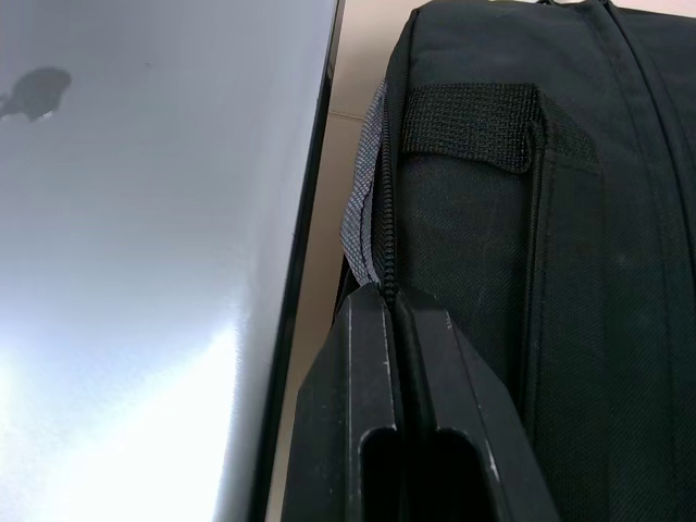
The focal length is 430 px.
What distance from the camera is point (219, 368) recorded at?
0.09 meters

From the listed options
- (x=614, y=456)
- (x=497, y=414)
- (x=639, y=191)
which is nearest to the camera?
(x=497, y=414)

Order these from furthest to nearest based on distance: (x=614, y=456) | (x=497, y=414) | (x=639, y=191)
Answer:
1. (x=639, y=191)
2. (x=614, y=456)
3. (x=497, y=414)

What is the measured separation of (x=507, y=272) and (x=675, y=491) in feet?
0.19

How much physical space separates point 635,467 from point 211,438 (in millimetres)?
92

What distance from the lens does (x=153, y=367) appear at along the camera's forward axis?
9.2 cm

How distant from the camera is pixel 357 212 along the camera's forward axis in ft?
0.33

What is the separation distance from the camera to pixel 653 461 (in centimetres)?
9.3

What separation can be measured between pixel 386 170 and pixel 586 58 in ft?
0.37

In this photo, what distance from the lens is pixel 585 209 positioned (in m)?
0.12

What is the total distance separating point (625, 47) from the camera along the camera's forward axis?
163 mm

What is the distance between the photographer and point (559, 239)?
111mm

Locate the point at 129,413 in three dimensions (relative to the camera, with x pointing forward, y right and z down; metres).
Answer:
(0.088, -0.045, 0.032)

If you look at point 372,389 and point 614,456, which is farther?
point 614,456

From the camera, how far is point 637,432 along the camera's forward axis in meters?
0.10

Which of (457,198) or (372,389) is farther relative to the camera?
(457,198)

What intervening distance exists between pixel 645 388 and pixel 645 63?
0.413 ft

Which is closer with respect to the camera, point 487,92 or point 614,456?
point 614,456

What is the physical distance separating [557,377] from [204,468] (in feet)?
0.25

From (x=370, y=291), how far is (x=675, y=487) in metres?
0.08

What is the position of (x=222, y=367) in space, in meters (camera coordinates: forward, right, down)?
(0.092, -0.027, 0.023)

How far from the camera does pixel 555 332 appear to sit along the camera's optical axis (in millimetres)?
100

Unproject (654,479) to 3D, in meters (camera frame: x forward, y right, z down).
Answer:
(0.092, 0.067, 0.048)
